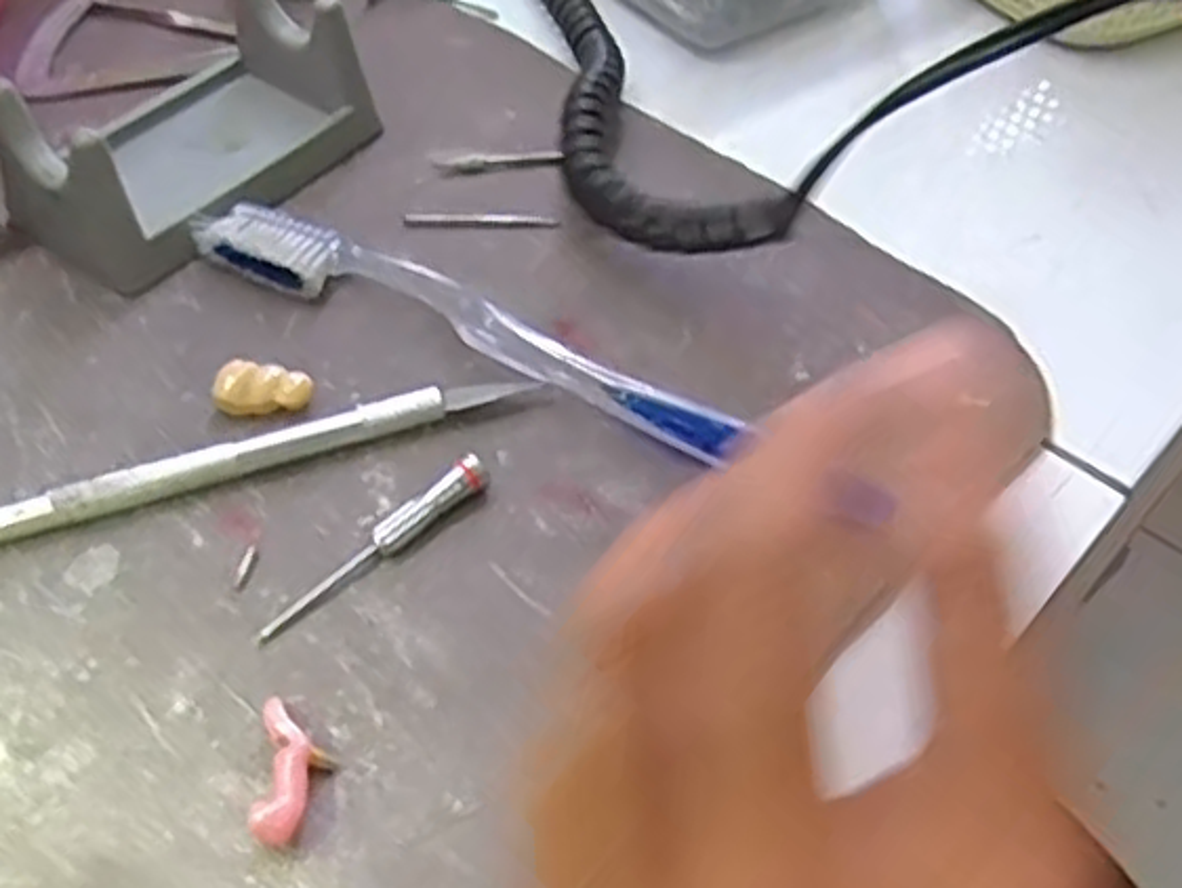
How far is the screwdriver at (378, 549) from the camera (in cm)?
25.2
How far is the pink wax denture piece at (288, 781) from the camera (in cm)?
21.9
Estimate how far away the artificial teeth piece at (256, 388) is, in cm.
28.0
